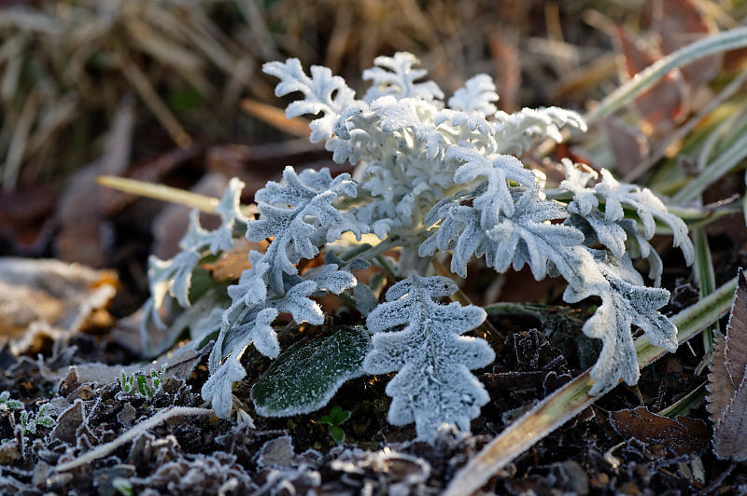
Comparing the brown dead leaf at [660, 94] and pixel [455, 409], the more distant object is the brown dead leaf at [660, 94].
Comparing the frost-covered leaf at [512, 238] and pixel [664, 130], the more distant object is pixel [664, 130].
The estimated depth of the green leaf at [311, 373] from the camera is 34.2 cm.
